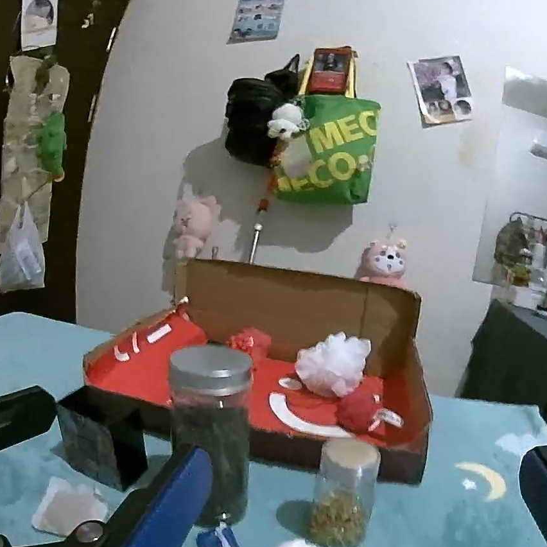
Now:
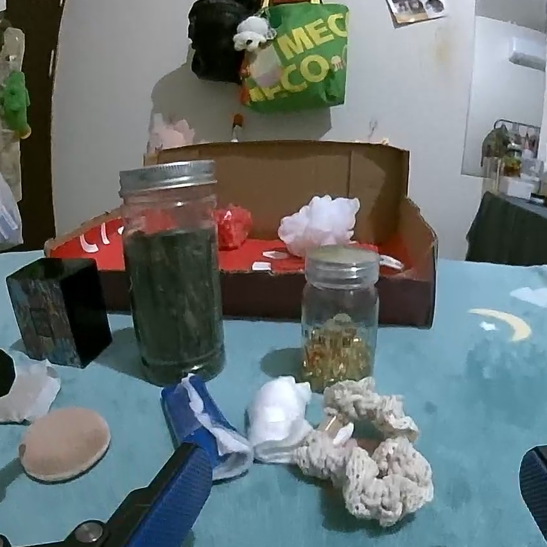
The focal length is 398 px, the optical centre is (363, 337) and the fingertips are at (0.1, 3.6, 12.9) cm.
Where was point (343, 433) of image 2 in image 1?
out of view
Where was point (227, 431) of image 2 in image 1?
out of view
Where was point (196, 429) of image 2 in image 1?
out of view
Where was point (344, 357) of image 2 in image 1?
[344, 524]
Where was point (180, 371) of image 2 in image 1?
[213, 518]
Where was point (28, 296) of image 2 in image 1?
[77, 425]
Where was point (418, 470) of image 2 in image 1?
out of view
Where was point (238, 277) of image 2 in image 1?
[261, 434]
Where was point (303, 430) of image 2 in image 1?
out of view
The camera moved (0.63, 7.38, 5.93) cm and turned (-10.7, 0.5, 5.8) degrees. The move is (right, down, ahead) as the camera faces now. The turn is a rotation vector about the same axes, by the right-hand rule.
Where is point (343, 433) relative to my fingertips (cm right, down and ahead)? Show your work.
Match in image 1: out of view, so can't triangulate
Estimated depth ~ 17.9 cm
Right of the camera = (x - centre x) * depth / focal length = (343 - 363) * 17.9 / 398 = -0.9 cm
Down from the camera = (y - centre y) * depth / focal length = (433 - 337) * 17.9 / 398 = 4.3 cm
Offset = (right, down, depth) - fingertips = (-0.9, 4.3, 17.9) - (0.1, 3.6, 12.9) = (-1.0, 0.7, 5.0) cm
Between the fingers? no
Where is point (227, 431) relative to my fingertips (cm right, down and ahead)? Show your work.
Match in image 1: out of view, so can't triangulate
Estimated depth ~ 16.3 cm
Right of the camera ~ -5.9 cm
Down from the camera ~ 4.1 cm
Offset = (right, down, depth) - fingertips = (-5.9, 4.1, 16.3) - (0.1, 3.6, 12.9) = (-6.0, 0.5, 3.4) cm
Between the fingers? no
